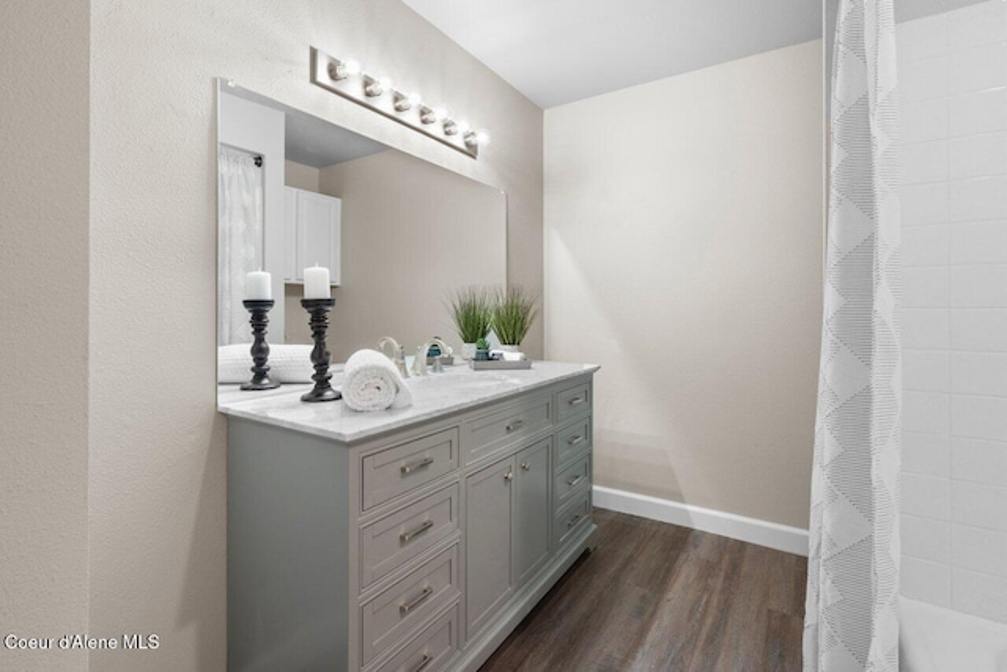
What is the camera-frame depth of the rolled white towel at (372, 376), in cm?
131.6
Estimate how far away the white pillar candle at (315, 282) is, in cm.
148.8
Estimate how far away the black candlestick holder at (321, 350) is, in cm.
148.2
